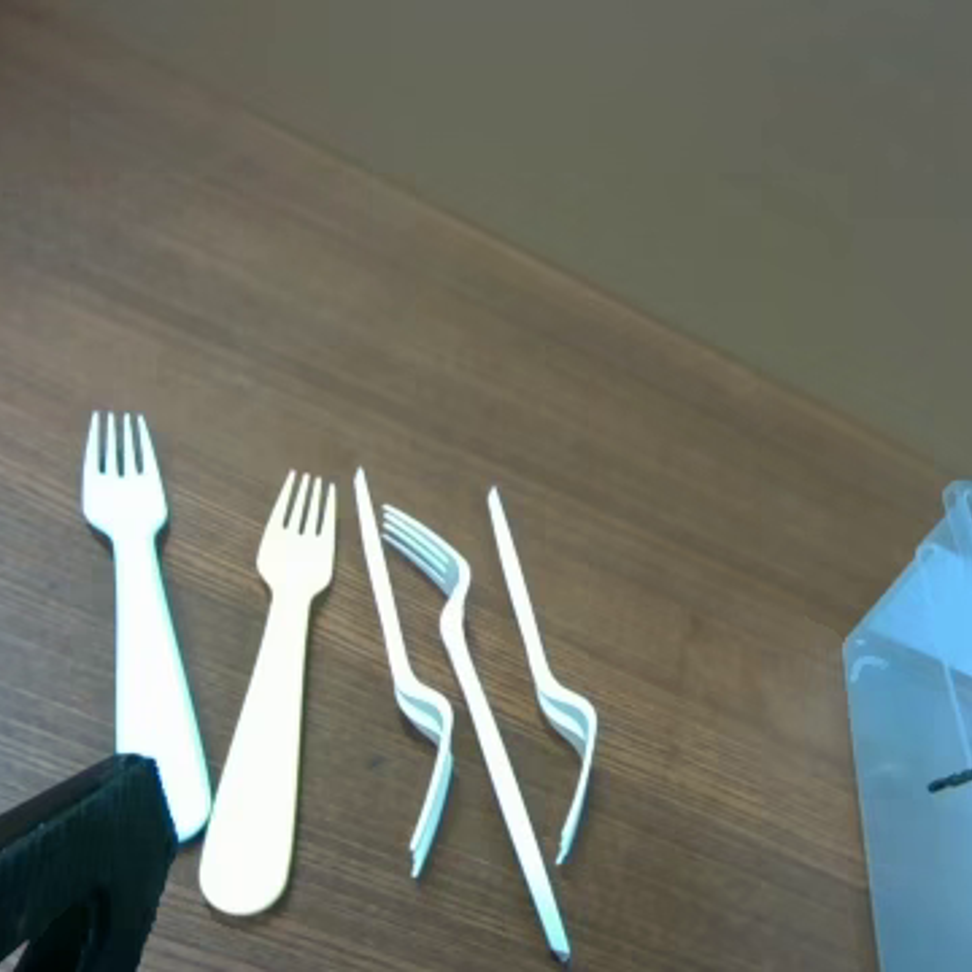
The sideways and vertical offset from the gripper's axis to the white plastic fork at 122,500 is 6.2 inches left and 2.4 inches down.
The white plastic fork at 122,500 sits 10.1 inches from the gripper's fingertips.
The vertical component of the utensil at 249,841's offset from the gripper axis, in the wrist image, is 4.5 inches down.
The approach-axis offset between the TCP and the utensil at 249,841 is 3.8 inches.
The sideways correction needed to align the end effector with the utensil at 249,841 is 3.6 inches left.
